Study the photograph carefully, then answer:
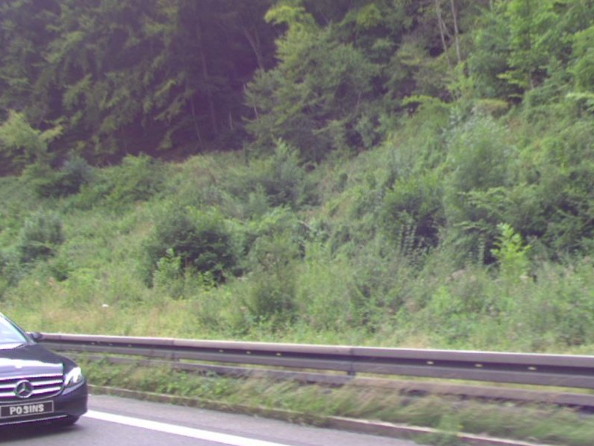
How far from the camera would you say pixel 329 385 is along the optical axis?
9.22 meters

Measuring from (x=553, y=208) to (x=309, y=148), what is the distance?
4693cm

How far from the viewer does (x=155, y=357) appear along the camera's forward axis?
1241 cm

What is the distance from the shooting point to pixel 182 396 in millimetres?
10836

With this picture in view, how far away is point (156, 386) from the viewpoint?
11443 millimetres

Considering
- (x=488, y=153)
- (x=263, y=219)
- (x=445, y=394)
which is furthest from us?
(x=263, y=219)

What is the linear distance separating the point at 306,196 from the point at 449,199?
80.4ft

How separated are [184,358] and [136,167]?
241 feet

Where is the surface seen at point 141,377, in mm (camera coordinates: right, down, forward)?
(-2372, 2335, 11837)

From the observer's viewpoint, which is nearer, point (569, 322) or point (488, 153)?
point (569, 322)

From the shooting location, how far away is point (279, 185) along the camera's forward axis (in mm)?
56883

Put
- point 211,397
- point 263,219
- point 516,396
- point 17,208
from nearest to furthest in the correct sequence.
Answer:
point 516,396, point 211,397, point 263,219, point 17,208

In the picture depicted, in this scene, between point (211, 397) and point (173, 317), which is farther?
point (173, 317)

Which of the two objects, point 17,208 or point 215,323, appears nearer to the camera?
point 215,323

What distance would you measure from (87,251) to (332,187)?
768 inches

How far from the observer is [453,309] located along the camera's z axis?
53.7 feet

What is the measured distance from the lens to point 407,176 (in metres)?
31.7

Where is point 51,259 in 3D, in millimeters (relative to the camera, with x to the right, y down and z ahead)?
(-19050, 2919, 61752)

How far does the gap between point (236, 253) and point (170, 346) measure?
30012 millimetres

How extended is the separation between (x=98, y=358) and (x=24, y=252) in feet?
179

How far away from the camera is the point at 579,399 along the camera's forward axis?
6611 mm

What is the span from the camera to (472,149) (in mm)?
26433

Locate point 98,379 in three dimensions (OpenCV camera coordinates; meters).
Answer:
(-3.27, 2.55, 12.82)
